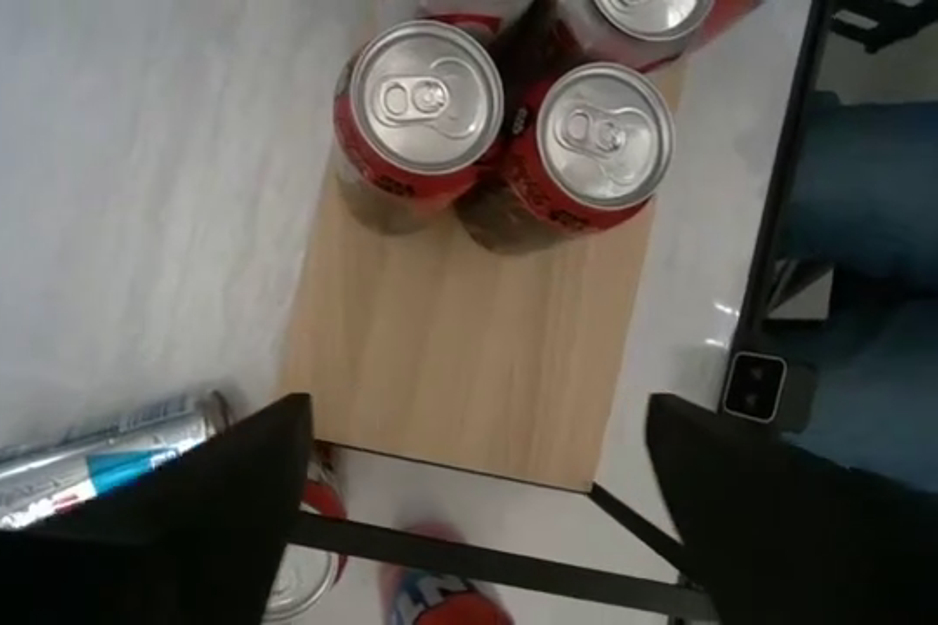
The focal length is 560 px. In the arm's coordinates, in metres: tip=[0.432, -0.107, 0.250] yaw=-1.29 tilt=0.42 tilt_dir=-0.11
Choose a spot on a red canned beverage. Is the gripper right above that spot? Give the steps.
Red canned beverage: pixel (636, 33)
Going straight down, the gripper lands at: (382, 364)
Gap right in the picture ≈ 0.084 m
Gap up in the picture ≈ 0.128 m
Picture right, in the arm's axes = (cos(yaw), sin(yaw)) = (cos(-1.29), sin(-1.29)) = (0.277, -0.961)
Picture up, in the arm's axes = (-sin(yaw), cos(yaw)) = (0.961, 0.277)
Move = gap right × picture right + gap up × picture up = 0.084 × (0.277, -0.961) + 0.128 × (0.961, 0.277) = (0.146, -0.045) m
Target = tip + move = (0.432, -0.107) + (0.146, -0.045) = (0.578, -0.152) m
Distance to move = √(0.146² + (-0.045)²) = 0.153 m
Lined up (within 0.02 m)? 0.153 ≥ 0.02, so no
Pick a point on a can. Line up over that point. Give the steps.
Can: pixel (14, 485)
Going straight down, the gripper lands at: (382, 364)
Gap right in the picture ≈ -0.188 m
Gap up in the picture ≈ -0.058 m
Picture right, in the arm's axes = (cos(yaw), sin(yaw)) = (cos(-1.29), sin(-1.29)) = (0.277, -0.961)
Picture up, in the arm's axes = (-sin(yaw), cos(yaw)) = (0.961, 0.277)
Move = gap right × picture right + gap up × picture up = -0.188 × (0.277, -0.961) + (-0.058) × (0.961, 0.277) = (-0.108, 0.165) m
Target = tip + move = (0.432, -0.107) + (-0.108, 0.165) = (0.324, 0.058) m
Distance to move = √((-0.108)² + 0.165²) = 0.197 m
Lined up to begin with (within 0.02 m)? 0.197 ≥ 0.02, so no
